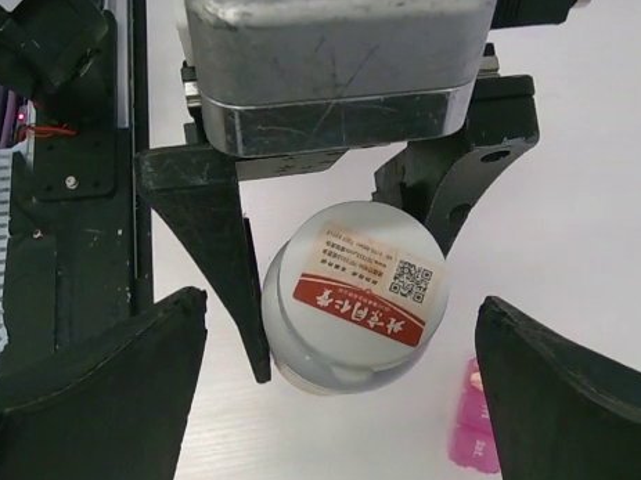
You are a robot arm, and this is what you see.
Estimate the camera's range to point (420,46). Measure in centimeters. Reply in plain English.
7.1 centimeters or so.
please estimate depth for point (276,421)
Measure in centimeters. Reply in plain English.
It's roughly 43.6 centimeters from the lens.
Of point (619,436) and point (489,375), which sits deeper in the scene? Reply in plain English.
That's point (489,375).
How far apart, point to point, are point (420,46) and point (227,358)? Measure in centimeters. Reply in plain English.
My estimate is 40.9 centimeters.
Find the depth of point (227,358). Measure in centimeters. Reply in plain English.
It's about 45.0 centimeters away.
